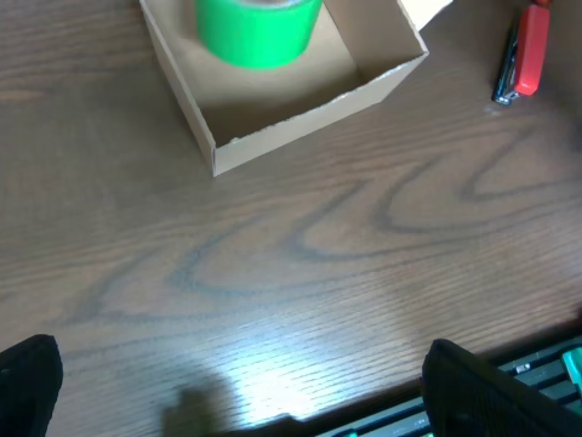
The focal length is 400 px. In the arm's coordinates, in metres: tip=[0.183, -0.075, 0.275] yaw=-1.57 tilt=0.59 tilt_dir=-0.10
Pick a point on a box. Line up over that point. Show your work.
Box: pixel (251, 109)
Going straight down, the gripper lands at: (217, 293)
Gap right in the picture ~ 0.031 m
Gap up in the picture ~ 0.184 m
Picture right, in the arm's axes = (cos(yaw), sin(yaw)) = (cos(-1.57), sin(-1.57)) = (0.001, -1.000)
Picture up, in the arm's axes = (-sin(yaw), cos(yaw)) = (1.000, 0.001)
Move = gap right * picture right + gap up * picture up = 0.031 * (0.001, -1.000) + 0.184 * (1.000, 0.001) = (0.184, -0.031) m
New position = tip + move = (0.183, -0.075) + (0.184, -0.031) = (0.367, -0.106) m
Length of the move = sqrt(0.184**2 + (-0.031)**2) = 0.187 m
Already lined up (within 0.02 m)? 0.187 >= 0.02, so no
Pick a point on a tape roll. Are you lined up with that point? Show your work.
Tape roll: pixel (254, 30)
Going straight down, the gripper lands at: (217, 293)
Gap right in the picture ~ 0.018 m
Gap up in the picture ~ 0.177 m
Picture right, in the arm's axes = (cos(yaw), sin(yaw)) = (cos(-1.57), sin(-1.57)) = (0.001, -1.000)
Picture up, in the arm's axes = (-sin(yaw), cos(yaw)) = (1.000, 0.001)
Move = gap right * picture right + gap up * picture up = 0.018 * (0.001, -1.000) + 0.177 * (1.000, 0.001) = (0.177, -0.018) m
New position = tip + move = (0.183, -0.075) + (0.177, -0.018) = (0.360, -0.093) m
Length of the move = sqrt(0.177**2 + (-0.018)**2) = 0.178 m
Lined up (within 0.02 m)? 0.178 >= 0.02, so no
